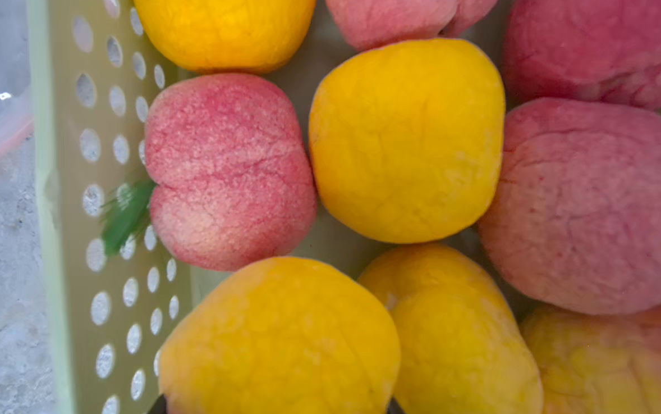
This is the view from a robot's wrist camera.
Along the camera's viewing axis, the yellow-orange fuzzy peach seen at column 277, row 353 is 0.08 m out.
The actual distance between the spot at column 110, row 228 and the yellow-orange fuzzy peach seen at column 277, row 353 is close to 0.07 m.
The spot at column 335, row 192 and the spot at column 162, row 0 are 0.08 m apart.
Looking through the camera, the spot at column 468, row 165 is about 0.12 m away.
